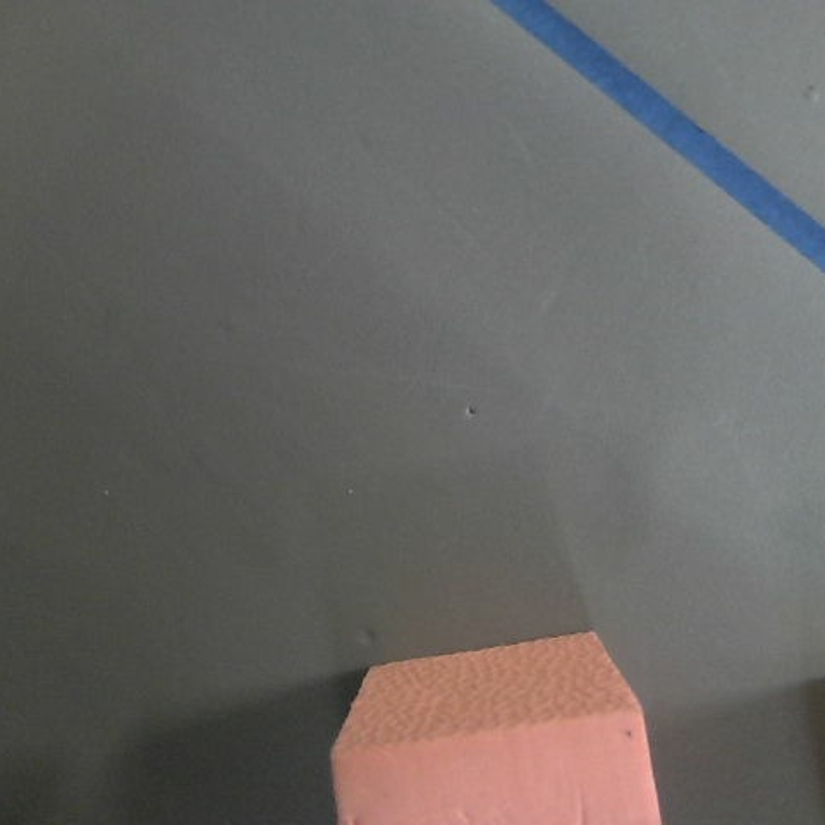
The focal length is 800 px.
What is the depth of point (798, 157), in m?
0.206
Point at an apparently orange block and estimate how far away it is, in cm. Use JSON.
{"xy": [518, 734], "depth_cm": 13.4}
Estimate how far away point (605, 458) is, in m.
0.201
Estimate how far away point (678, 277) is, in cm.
20.3
